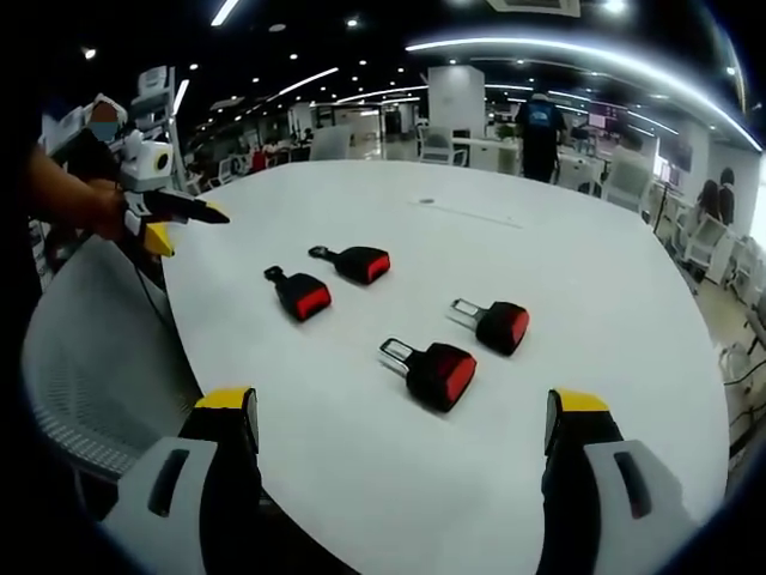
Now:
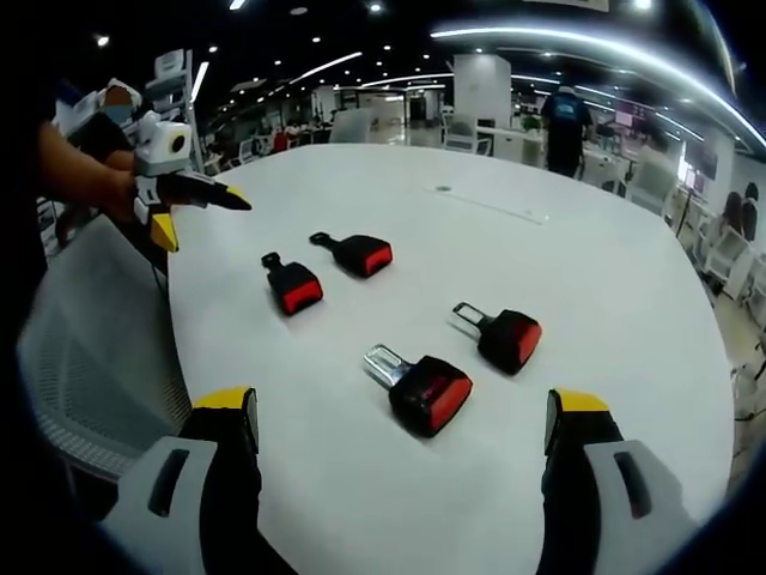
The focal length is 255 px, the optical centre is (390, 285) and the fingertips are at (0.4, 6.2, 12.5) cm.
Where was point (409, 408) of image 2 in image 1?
[427, 386]
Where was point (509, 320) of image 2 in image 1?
[500, 310]
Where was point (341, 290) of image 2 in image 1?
[346, 296]
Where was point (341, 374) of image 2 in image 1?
[356, 368]
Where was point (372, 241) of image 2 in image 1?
[371, 251]
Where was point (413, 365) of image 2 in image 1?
[423, 353]
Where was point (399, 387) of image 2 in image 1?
[414, 371]
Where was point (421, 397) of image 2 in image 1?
[438, 374]
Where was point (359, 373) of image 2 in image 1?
[374, 364]
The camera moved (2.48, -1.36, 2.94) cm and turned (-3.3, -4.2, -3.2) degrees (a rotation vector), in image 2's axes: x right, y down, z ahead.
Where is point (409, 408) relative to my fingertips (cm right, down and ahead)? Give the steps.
Same point in image 1: (427, 386)
Lens distortion: too large to triangulate
Estimated depth ≈ 15.9 cm
Right of the camera ≈ 1.3 cm
Down from the camera ≈ 8.4 cm
Offset = (right, down, depth) - fingertips = (1.3, 8.4, 15.9) - (0.4, 6.2, 12.5) = (0.9, 2.2, 3.4) cm
Between the fingers? no
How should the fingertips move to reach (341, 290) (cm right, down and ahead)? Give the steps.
Same point in image 1: (346, 296)
Lens distortion: small
Without the rotation = (346, 296) rotated by (3.3, 4.2, 3.2) degrees = (365, 279)
Disparity in x = 365 - 341 = 24 px
Pixels from centre = 365 - 390 = -25 px
Depth = (focal length × move right - pixels from centre × move ahead) / disparity = (255 × 2.48 - (-25) × 2.94) / 24 = (632.4 - (-73.5)) / 24 = 705.9 / 24 = 29.4 cm
Right of the camera = (x - centre x) × depth / focal length = (341 - 390) × 29.4 / 255 = -5.6 cm
Down from the camera = (y - centre y) × depth / focal length = (290 - 285) × 29.4 / 255 = 0.6 cm
Offset = (right, down, depth) - fingertips = (-5.6, 0.6, 29.4) - (0.4, 6.2, 12.5) = (-6.0, -5.6, 16.9) cm
Between the fingers? no
